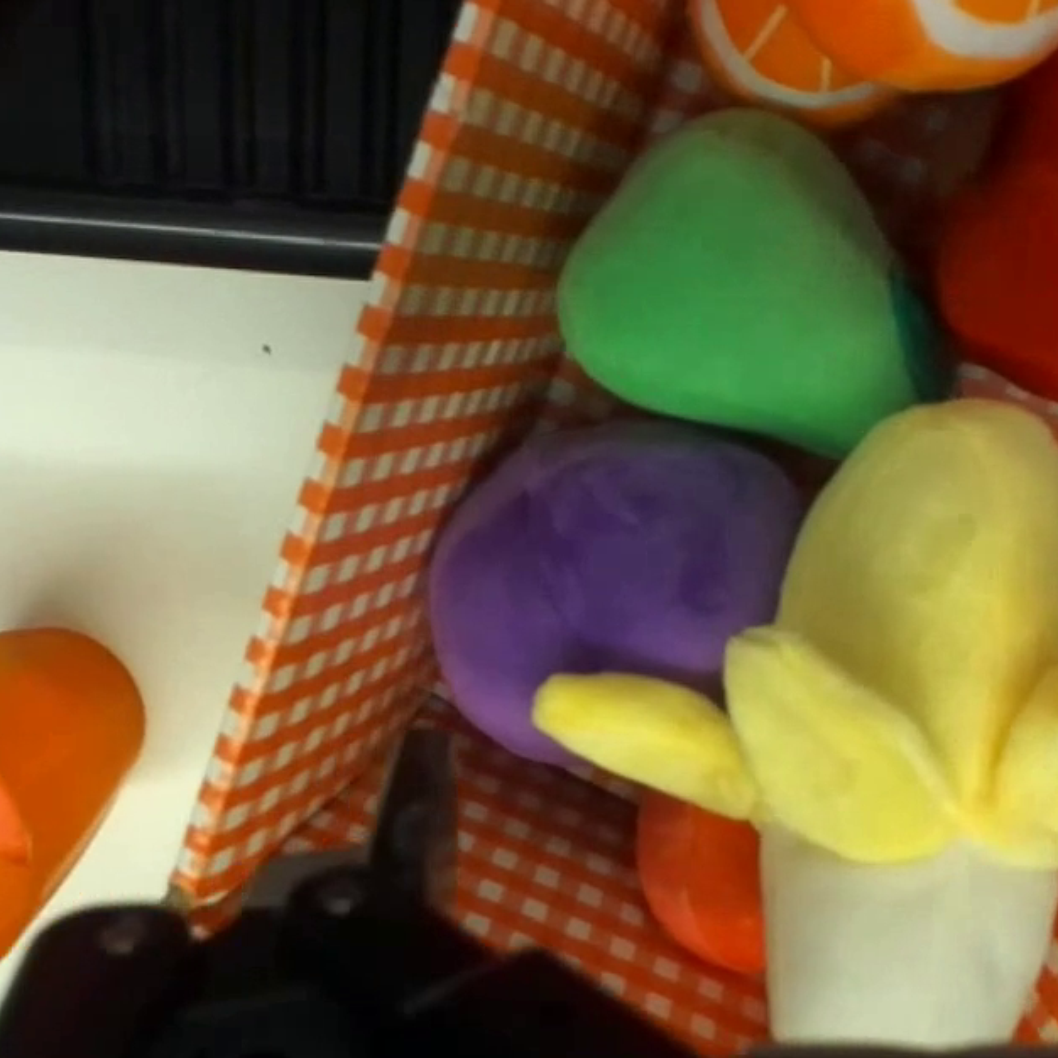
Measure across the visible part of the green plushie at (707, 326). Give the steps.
Actual span: about 5.8 cm
Edges: (611, 392), (873, 215)
Apparent span = sqrt((873 - 611)^2 + (392 - 215)^2) = 316 px
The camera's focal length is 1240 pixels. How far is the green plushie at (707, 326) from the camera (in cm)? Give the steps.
Distance = focal length * actual span / apparent span = 1240 * 5.8 / 316 = 22.8 cm
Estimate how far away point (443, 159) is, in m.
0.195
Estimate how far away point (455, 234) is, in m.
0.210
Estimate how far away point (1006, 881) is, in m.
0.203
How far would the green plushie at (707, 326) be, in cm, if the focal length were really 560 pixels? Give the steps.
Distance = focal length * actual span / apparent span = 560 * 5.8 / 316 = 10.3 cm
